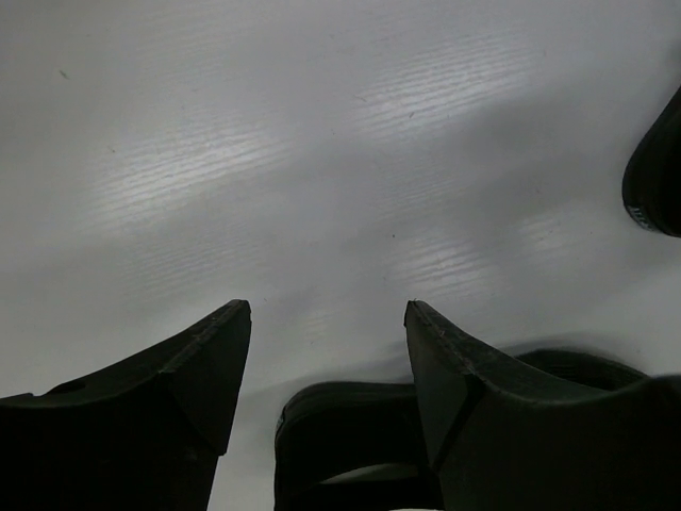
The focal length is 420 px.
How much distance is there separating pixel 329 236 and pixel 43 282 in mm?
169

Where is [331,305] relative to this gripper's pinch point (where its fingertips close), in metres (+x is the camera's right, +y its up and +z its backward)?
(-0.002, -0.011, -0.110)

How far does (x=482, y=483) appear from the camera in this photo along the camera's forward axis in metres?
0.071

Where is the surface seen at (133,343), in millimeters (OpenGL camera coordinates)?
(-128, -50, -253)

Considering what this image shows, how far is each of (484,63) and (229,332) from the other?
8.42 inches

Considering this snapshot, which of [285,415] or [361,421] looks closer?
[361,421]

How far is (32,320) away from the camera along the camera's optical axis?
0.244 m

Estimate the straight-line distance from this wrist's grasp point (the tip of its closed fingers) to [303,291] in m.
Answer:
0.108

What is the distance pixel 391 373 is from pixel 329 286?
7.2 cm

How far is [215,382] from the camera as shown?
0.107 metres

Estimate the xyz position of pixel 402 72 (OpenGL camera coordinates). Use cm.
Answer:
(3.4, 10.8, -23.6)

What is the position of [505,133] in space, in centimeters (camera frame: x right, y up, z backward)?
(9.8, 7.7, -24.8)

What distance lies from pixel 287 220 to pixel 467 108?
0.410ft

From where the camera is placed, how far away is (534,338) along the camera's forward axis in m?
0.277

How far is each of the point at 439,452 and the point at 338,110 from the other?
0.637 feet

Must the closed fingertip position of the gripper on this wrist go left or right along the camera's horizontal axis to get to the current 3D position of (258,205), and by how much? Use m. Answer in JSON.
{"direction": "left", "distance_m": 0.044}

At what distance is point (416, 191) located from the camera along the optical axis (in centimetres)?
25.0

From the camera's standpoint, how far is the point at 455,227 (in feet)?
0.844

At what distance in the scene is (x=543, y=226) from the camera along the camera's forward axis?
0.262m

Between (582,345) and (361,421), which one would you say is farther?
(582,345)

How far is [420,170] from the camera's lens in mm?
248

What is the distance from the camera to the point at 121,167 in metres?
0.232

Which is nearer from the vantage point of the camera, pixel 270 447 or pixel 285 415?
pixel 285 415

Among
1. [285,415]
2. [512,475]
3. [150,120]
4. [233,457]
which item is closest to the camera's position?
[512,475]

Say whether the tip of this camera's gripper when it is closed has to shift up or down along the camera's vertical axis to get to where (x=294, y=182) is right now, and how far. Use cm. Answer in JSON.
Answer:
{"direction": "up", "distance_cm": 6.2}

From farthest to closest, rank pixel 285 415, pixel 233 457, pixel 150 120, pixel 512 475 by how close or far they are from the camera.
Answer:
1. pixel 233 457
2. pixel 285 415
3. pixel 150 120
4. pixel 512 475

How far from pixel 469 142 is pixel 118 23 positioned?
0.670ft
